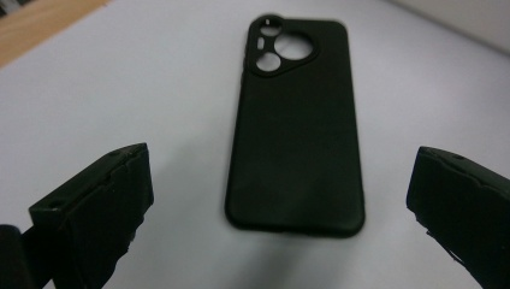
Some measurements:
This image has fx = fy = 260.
For my lab report, what is the width of the black phone case?
roughly 7.0cm
How far back from the lens is the black phone case?
Around 13.8cm.
